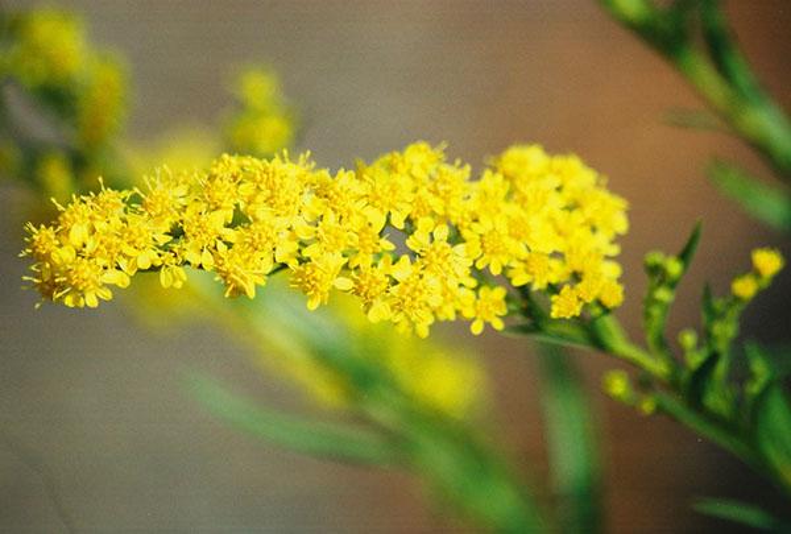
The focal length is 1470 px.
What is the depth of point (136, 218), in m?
0.143
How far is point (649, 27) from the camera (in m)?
0.183
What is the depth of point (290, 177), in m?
0.143
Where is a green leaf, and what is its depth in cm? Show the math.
Position in the image: (294, 427)
Edges: (194, 393), (400, 462)
Size in pixels = sqrt((400 - 194)**2 + (462 - 393)**2) = 217 px
True size ~ 3.2 cm
Distance from the camera = focal length * true size / size in pixels = 1470 * 3.2 / 217 = 21.7 cm
